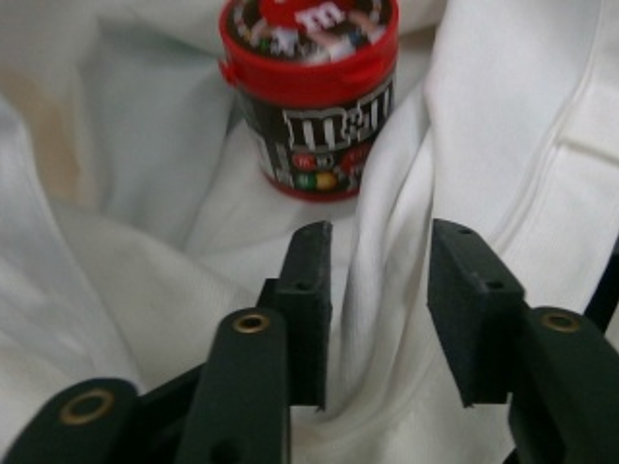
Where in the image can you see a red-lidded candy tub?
[310, 91]

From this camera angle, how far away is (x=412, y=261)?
0.129m

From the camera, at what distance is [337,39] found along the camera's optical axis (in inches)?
5.35

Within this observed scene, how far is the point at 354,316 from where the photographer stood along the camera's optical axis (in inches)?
4.56

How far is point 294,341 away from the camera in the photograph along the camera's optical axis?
7.8 cm

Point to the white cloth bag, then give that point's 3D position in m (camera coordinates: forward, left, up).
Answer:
(527, 145), at (0.158, -0.085, 0.034)

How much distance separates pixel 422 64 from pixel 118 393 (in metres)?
0.222

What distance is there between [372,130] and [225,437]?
13.6 centimetres

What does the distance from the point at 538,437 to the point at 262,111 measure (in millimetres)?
130

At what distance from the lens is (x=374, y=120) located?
0.160 metres

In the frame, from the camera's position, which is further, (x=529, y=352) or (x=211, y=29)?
(x=211, y=29)

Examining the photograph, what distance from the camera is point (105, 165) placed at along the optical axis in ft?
0.578

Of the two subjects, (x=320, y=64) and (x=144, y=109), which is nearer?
(x=320, y=64)

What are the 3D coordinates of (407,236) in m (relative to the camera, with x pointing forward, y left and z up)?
(0.133, -0.032, -0.002)

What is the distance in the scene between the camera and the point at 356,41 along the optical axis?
0.136m

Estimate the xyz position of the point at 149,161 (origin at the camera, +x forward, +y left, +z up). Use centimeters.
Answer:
(19.1, 7.0, 3.1)

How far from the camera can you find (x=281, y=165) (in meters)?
0.178

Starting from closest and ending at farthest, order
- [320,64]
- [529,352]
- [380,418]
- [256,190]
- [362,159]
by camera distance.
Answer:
[529,352]
[380,418]
[320,64]
[362,159]
[256,190]

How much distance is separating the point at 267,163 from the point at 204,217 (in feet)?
0.126
